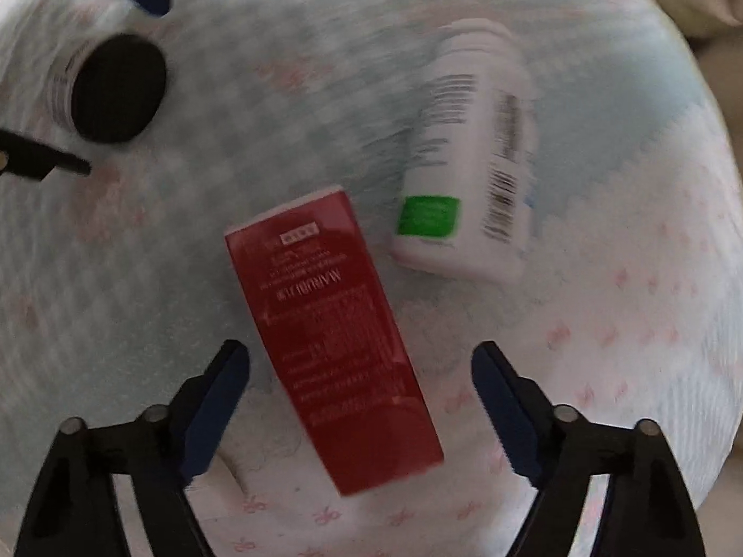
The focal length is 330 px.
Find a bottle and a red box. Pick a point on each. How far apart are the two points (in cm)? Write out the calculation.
Bottle: pixel (470, 160), depth ≈ 9.8 cm
Red box: pixel (331, 337), depth ≈ 9.9 cm
Gap across the image ≈ 7.1 cm
Depth gap = 9.9 − 9.8 = 0.1 cm
Straight-line distance = √(gap across the image² + depth gap²) = √(7.1² + 0.1²) = 7.1 cm
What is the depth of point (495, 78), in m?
0.10
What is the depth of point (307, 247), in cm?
9.9
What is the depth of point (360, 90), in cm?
13.4
